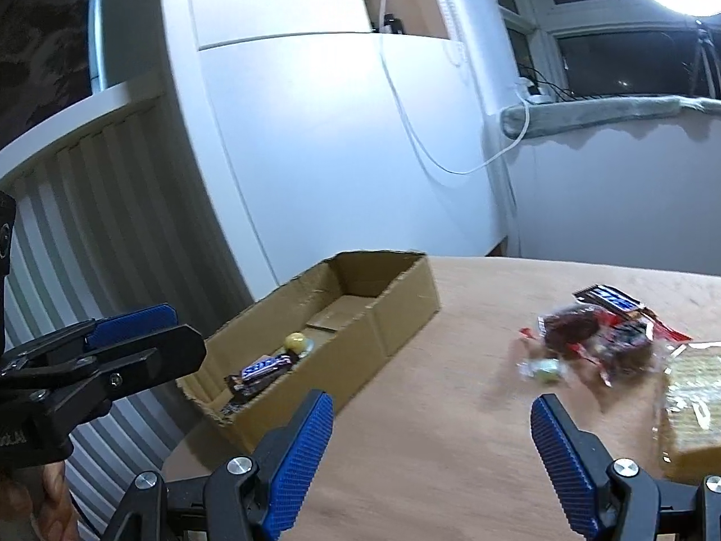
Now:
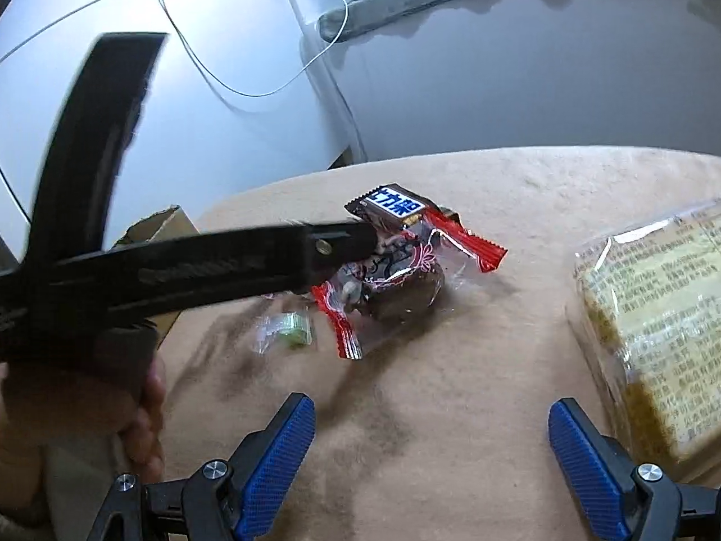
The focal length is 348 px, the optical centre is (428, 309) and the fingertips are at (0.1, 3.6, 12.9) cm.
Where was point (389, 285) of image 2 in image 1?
[632, 348]
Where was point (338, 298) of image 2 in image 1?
[589, 353]
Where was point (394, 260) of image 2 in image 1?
[632, 334]
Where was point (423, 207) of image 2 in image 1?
[640, 307]
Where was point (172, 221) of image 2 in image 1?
[423, 266]
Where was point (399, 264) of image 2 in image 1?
[635, 337]
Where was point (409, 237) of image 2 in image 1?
[638, 323]
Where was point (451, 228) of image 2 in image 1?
[656, 323]
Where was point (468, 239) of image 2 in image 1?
[667, 331]
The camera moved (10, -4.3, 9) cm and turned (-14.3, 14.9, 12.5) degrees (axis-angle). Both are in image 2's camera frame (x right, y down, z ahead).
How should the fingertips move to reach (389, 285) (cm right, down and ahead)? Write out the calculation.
Match in image 1: (632, 348)
Lens distortion: too large to triangulate
Estimated depth ~ 15.0 cm
Right of the camera = (x - centre x) * depth / focal length = (389 - 428) * 15.0 / 348 = -1.7 cm
Down from the camera = (y - centre y) * depth / focal length = (285 - 309) * 15.0 / 348 = -1.0 cm
From the fingertips = (right, down, depth) - fingertips = (-1.7, -1.0, 15.0) - (0.1, 3.6, 12.9) = (-1.8, -4.6, 2.1) cm
Between the fingers? no
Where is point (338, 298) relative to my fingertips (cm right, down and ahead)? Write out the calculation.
Match in image 1: (589, 353)
Lens distortion: too large to triangulate
Estimated depth ~ 16.1 cm
Right of the camera = (x - centre x) * depth / focal length = (338 - 428) * 16.1 / 348 = -4.2 cm
Down from the camera = (y - centre y) * depth / focal length = (298 - 309) * 16.1 / 348 = -0.5 cm
From the fingertips = (right, down, depth) - fingertips = (-4.2, -0.5, 16.1) - (0.1, 3.6, 12.9) = (-4.3, -4.1, 3.2) cm
Between the fingers? no
